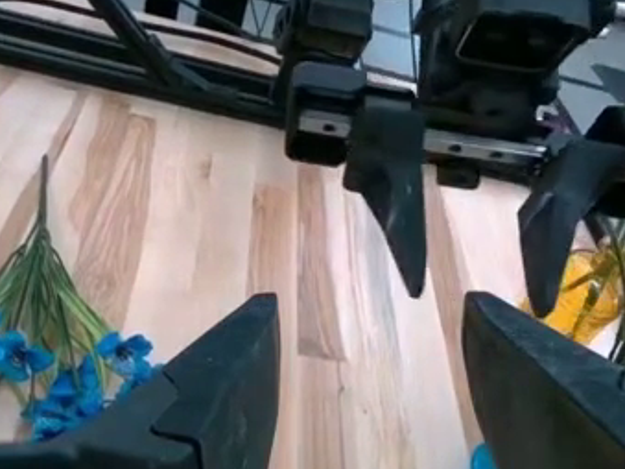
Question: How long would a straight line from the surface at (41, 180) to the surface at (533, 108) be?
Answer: 405 millimeters

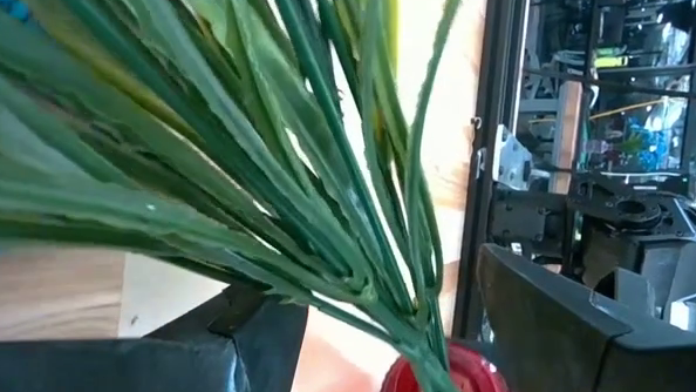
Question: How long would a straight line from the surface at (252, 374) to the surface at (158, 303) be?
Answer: 57 millimeters

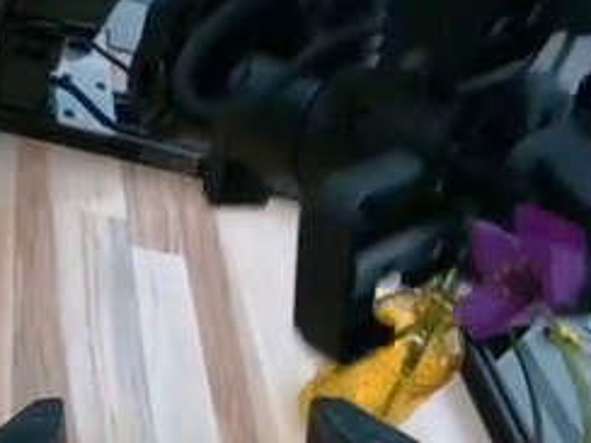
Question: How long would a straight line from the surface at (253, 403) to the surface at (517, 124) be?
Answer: 303 millimeters

